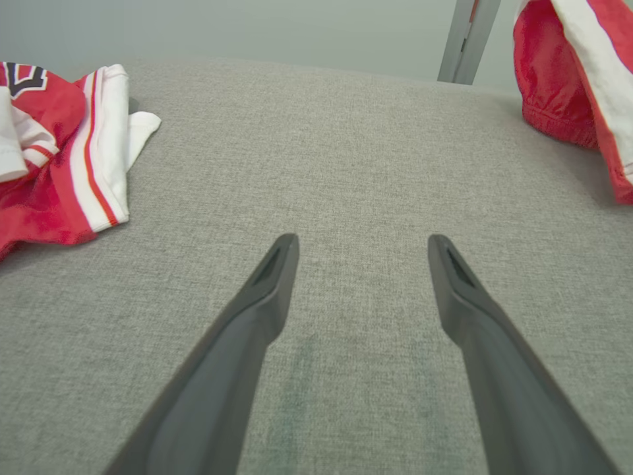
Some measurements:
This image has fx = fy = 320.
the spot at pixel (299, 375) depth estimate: 13.3 cm
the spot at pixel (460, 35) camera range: 54.9 cm
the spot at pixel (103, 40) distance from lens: 63.2 cm
